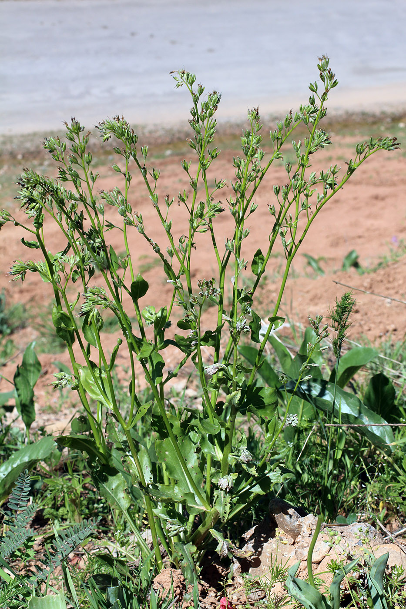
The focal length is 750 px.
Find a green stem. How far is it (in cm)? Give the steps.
Position in the image: (311, 550)
Opposite edges: (310, 584), (320, 514)
Apparent size = sqrt((320 - 310)^2 + (584 - 514)^2) = 71 px
Physical size: about 6.6 cm
Depth = focal length * physical size / apparent size = 750 * 6.6 / 71 = 69.7 cm
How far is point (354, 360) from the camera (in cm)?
97.5
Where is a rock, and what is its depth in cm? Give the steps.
Position in the image: (286, 517)
Opposite edges: (272, 499), (300, 533)
Apparent size = sqrt((300 - 272)^2 + (533 - 499)^2) = 44 px
Physical size: about 4.8 cm
Depth = focal length * physical size / apparent size = 750 * 4.8 / 44 = 81.8 cm
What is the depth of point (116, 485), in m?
0.85
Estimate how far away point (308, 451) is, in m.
0.92
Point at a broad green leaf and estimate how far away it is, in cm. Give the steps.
Position in the image: (347, 409)
Opposite edges: (290, 381), (392, 438)
Apparent size = sqrt((392 - 290)^2 + (438 - 381)^2) = 117 px
Physical size: about 13.7 cm
Depth = focal length * physical size / apparent size = 750 * 13.7 / 117 = 87.8 cm
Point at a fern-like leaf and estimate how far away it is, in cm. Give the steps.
Position in the image: (65, 547)
Opposite edges: (31, 583), (98, 517)
Apparent size = sqrt((98 - 31)^2 + (583 - 517)^2) = 94 px
Physical size: about 9.6 cm
Depth = focal length * physical size / apparent size = 750 * 9.6 / 94 = 76.6 cm
